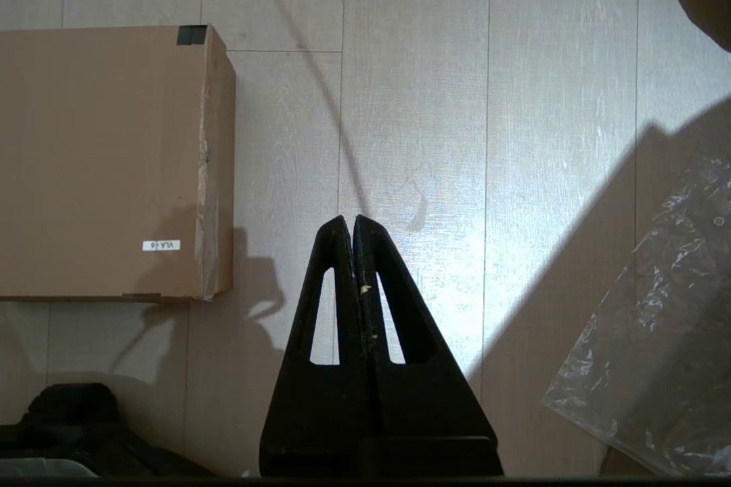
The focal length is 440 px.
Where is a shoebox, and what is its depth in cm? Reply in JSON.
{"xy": [58, 163], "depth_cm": 47.9}
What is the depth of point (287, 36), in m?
0.604
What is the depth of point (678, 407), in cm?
57.7
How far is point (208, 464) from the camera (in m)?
0.597
